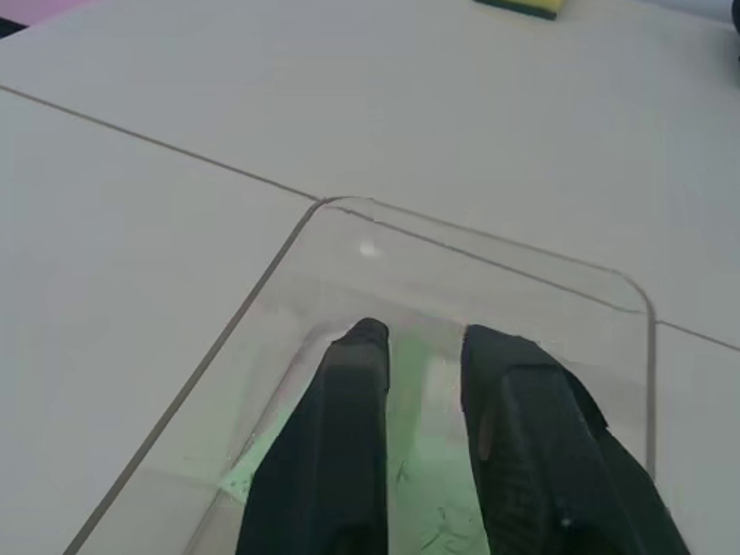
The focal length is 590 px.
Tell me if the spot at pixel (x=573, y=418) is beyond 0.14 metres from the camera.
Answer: nope
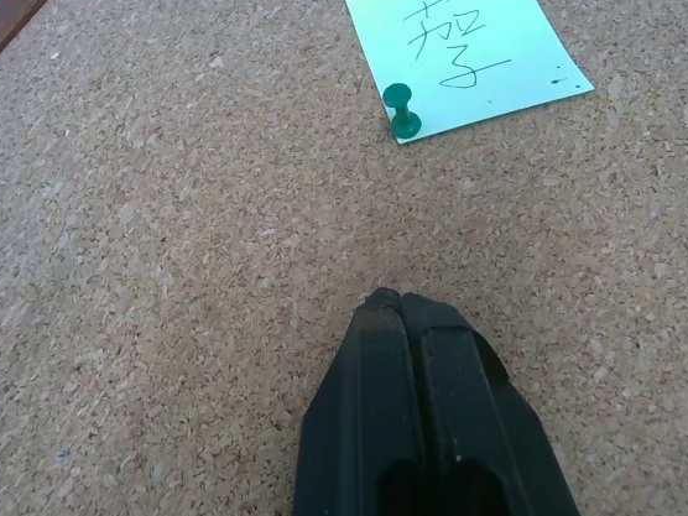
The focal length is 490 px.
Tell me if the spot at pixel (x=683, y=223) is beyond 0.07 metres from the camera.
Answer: yep
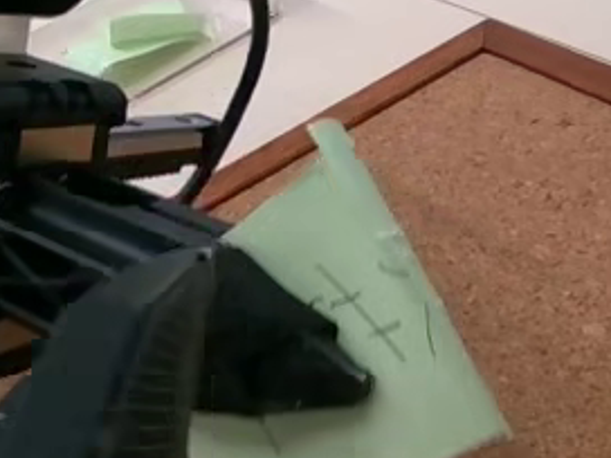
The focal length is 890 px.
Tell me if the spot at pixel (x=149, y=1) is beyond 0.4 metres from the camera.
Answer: yep
